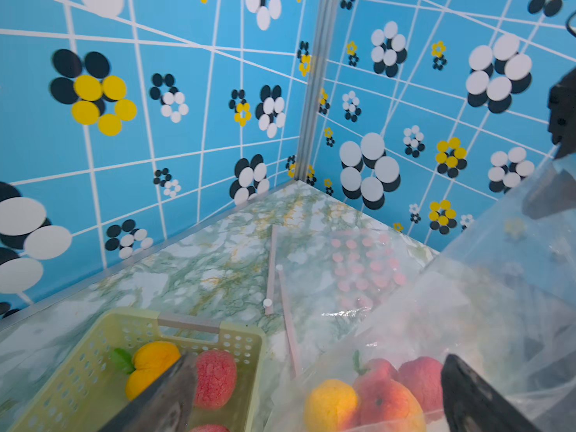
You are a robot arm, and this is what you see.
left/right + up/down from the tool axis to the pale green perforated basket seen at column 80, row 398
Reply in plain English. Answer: 27.7 cm to the left and 22.8 cm down.
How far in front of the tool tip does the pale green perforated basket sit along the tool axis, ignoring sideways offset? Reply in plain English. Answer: 12.5 cm.
